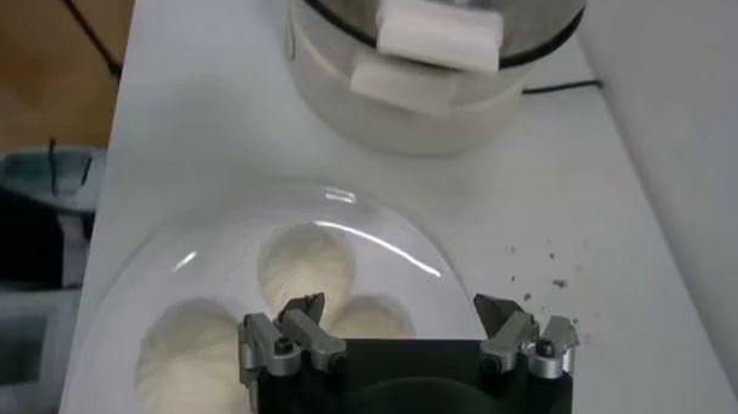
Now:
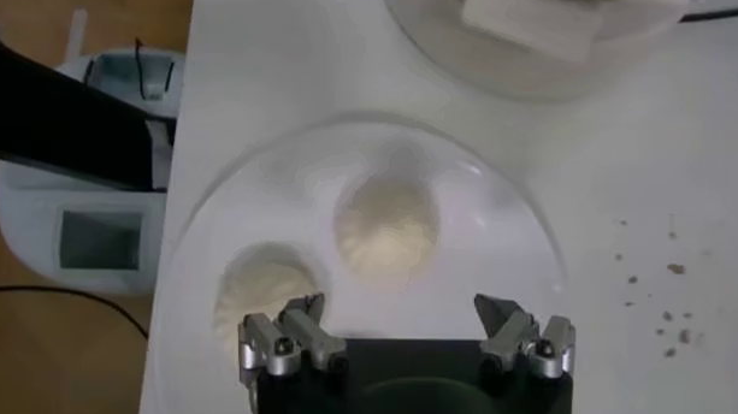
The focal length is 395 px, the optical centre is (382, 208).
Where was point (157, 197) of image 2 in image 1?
[66, 296]
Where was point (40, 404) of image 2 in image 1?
out of view
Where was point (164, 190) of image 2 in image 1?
[76, 282]
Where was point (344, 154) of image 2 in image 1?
[263, 210]
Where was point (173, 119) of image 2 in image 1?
[90, 212]
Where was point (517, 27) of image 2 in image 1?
[390, 92]
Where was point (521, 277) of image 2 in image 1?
[432, 303]
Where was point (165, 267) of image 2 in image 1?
[80, 338]
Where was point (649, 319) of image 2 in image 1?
hidden
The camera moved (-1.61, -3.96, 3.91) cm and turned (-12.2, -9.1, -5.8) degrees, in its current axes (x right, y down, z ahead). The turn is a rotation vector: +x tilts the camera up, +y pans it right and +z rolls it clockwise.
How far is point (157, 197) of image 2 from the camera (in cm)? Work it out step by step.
Match in image 1: (66, 296)
Lens distortion: small
With the camera's turn undone = (66, 296) rotated by (12.2, 9.1, 5.8) degrees = (159, 180)
Disparity in y = 180 - 197 = -17 px
Pixels from centre = 180 - 208 = -28 px
Depth = (focal length · move down - pixels from centre · move ahead) / disparity = (395 · (-3.96) - (-28) · 3.91) / (-17) = (-1564.2 - (-109.48)) / (-17) = -1454.72 / (-17) = 85.6 cm
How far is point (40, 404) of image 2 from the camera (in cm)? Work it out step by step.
Match in image 1: out of view, so can't triangulate
Depth ≈ 99.0 cm
